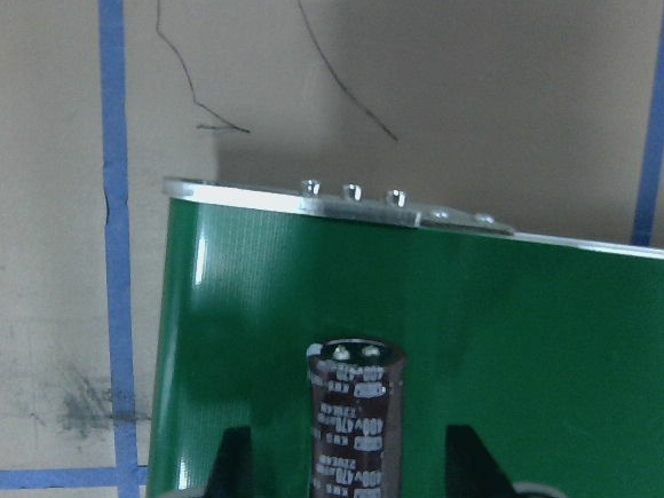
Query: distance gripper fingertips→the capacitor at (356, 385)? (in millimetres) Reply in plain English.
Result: Straight-line range from the fingertips to the capacitor at (356, 385): 21 millimetres.
